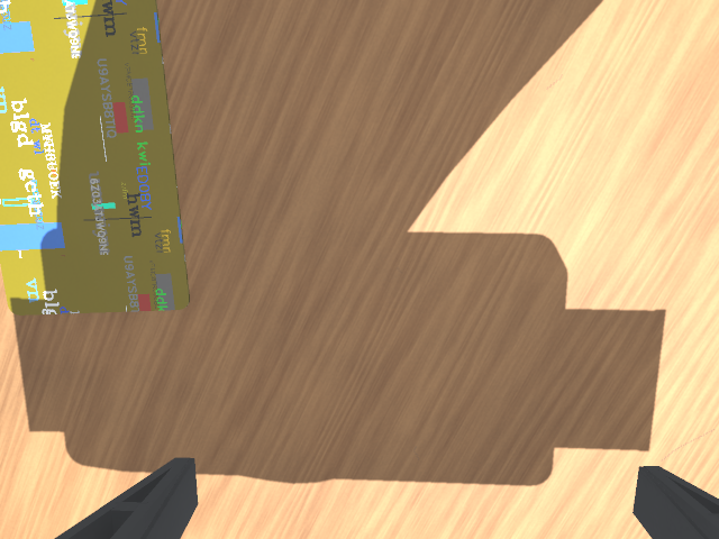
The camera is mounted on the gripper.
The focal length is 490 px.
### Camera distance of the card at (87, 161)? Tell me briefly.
The depth of the card at (87, 161) is 5.2 inches.

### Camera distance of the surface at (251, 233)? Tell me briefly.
The depth of the surface at (251, 233) is 5.3 inches.

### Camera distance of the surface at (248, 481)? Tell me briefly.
The depth of the surface at (248, 481) is 5.9 inches.

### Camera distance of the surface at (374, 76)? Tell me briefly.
The depth of the surface at (374, 76) is 5.0 inches.

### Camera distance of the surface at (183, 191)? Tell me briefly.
The depth of the surface at (183, 191) is 5.3 inches.

